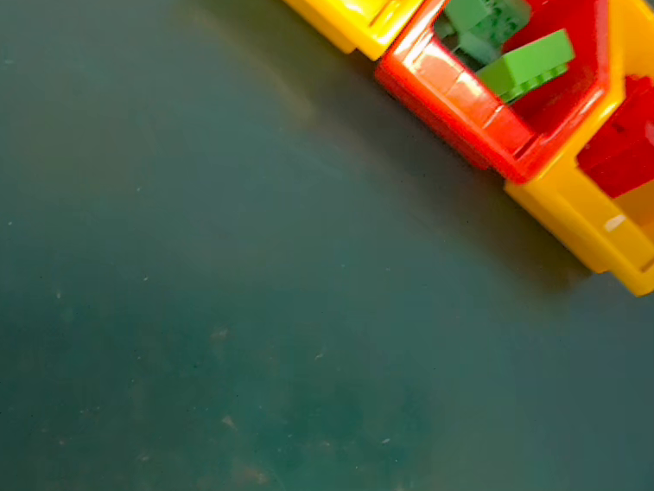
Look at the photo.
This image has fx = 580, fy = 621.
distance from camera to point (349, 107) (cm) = 38.8
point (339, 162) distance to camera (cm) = 36.1
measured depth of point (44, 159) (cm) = 23.6
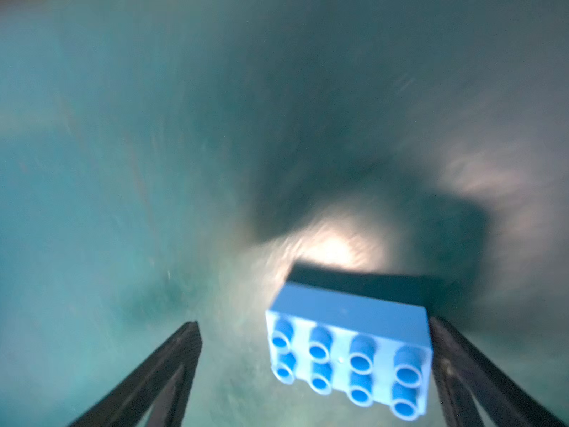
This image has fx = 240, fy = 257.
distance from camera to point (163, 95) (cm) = 10.7
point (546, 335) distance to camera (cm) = 8.1
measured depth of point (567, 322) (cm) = 7.7
